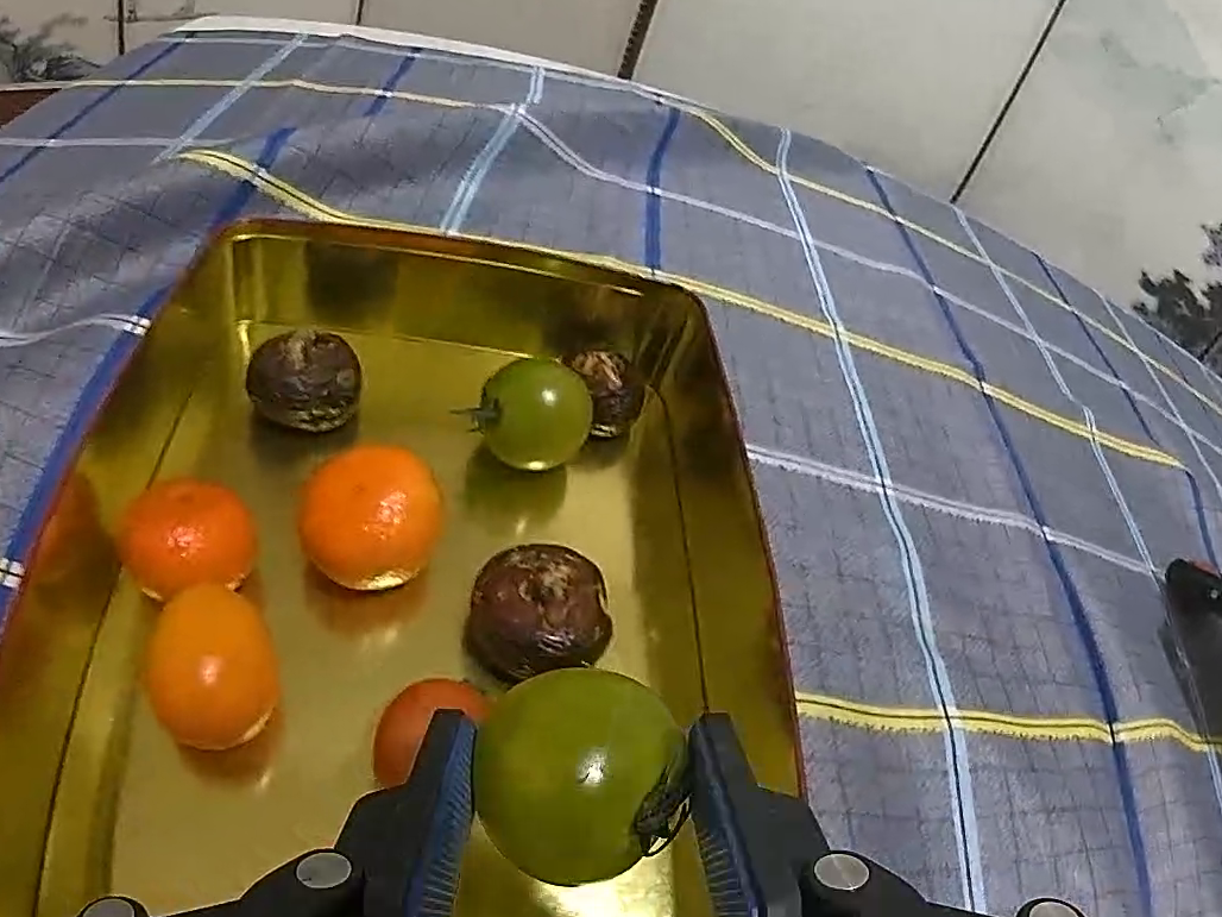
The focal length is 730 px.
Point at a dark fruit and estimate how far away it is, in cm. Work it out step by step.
Location: (539, 602)
Endpoints: (466, 624), (605, 593)
Size in the image = sqrt((605 - 466)**2 + (624 - 593)**2) = 142 px
Real size ~ 3.8 cm
Depth = focal length * real size / size in the image = 730 * 3.8 / 142 = 19.5 cm
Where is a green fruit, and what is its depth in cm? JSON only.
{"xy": [572, 747], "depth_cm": 10.9}
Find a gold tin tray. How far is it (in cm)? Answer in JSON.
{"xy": [83, 802], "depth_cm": 14.4}
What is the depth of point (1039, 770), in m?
0.22
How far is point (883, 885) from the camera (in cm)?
7.1
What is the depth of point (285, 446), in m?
0.23
